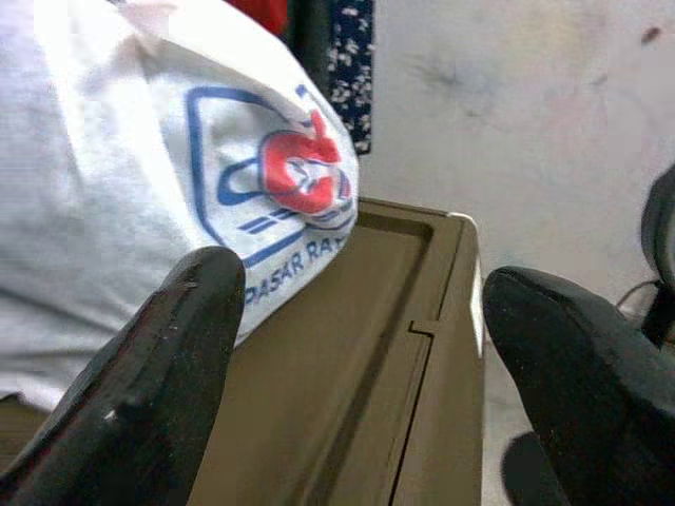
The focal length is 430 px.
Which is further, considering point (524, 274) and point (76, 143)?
point (76, 143)

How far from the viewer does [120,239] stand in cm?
20.3

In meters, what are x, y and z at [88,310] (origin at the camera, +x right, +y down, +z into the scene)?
(-0.125, 0.028, 0.213)

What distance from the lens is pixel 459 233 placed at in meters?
0.402

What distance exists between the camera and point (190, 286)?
3.01 inches

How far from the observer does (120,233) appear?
0.202 metres

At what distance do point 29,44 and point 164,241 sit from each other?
105mm

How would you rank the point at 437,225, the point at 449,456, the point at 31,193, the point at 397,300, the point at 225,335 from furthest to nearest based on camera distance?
the point at 437,225 > the point at 397,300 > the point at 449,456 > the point at 31,193 > the point at 225,335

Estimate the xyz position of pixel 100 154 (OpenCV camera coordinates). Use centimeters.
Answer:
(-11.0, -4.6, 19.7)

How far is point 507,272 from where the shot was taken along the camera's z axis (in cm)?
9.6

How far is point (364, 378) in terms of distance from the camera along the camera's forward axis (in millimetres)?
251

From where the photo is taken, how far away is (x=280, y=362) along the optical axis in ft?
0.873

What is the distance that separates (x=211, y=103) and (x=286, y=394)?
164mm

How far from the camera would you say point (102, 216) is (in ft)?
0.651

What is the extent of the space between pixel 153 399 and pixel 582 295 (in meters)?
0.070

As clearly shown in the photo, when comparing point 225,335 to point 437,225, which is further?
point 437,225

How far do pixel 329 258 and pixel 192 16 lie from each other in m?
0.191

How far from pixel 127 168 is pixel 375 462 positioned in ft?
0.590

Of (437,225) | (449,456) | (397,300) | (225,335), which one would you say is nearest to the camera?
(225,335)

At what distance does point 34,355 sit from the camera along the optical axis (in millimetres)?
219

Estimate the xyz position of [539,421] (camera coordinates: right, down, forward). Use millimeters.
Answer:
(37, 31, 80)

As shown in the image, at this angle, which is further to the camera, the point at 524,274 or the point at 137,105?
the point at 137,105

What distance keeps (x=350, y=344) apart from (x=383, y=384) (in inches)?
1.76
